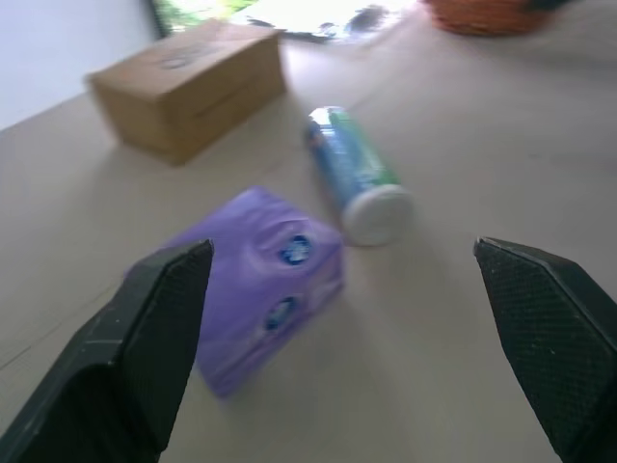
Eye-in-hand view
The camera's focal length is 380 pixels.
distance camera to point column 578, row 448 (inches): 2.5
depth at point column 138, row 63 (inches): 17.6
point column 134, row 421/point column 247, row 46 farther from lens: point column 247, row 46
